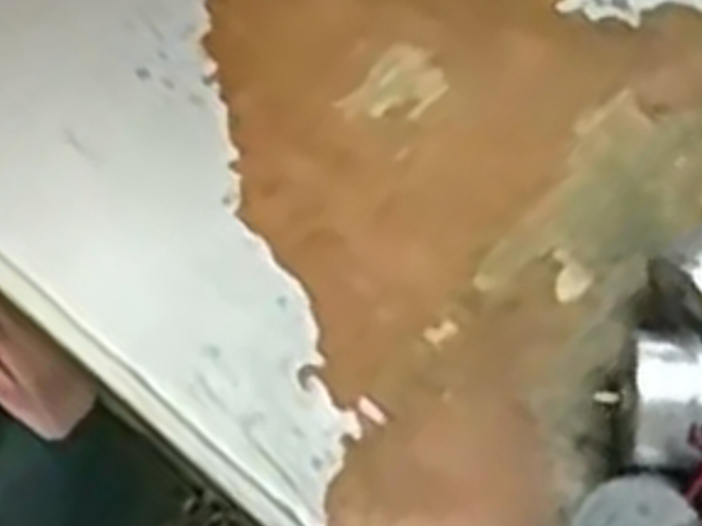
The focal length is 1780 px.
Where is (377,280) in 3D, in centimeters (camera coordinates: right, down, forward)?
(0.5, 0.3, 32.7)

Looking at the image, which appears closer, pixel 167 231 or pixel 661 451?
pixel 661 451

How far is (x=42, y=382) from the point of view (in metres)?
0.99

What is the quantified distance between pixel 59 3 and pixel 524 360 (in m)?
0.12

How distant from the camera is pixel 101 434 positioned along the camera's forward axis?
1.03 m

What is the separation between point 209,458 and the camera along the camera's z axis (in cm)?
31.4

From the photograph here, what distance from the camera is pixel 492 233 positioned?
32.9 cm

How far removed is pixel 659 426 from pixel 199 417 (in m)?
0.08

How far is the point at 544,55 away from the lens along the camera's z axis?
13.44 inches

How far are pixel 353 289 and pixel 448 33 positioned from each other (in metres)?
0.06

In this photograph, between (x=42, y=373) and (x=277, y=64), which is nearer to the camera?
(x=277, y=64)

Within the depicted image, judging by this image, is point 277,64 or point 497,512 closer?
point 497,512

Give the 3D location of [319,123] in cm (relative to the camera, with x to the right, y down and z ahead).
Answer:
(-0.6, -2.6, 33.8)

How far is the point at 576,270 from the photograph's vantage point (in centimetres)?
32.5

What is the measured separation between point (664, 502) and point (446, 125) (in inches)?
3.44

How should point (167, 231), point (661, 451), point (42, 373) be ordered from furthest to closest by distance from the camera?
1. point (42, 373)
2. point (167, 231)
3. point (661, 451)

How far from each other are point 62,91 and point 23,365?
626 millimetres

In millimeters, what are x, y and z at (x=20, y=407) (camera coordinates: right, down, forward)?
(-180, 78, 998)

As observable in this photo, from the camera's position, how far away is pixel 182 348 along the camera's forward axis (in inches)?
12.63

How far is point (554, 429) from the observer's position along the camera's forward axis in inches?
12.41

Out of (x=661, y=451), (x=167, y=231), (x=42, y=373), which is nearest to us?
(x=661, y=451)

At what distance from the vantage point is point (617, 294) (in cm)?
32.3

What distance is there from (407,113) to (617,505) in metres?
0.09
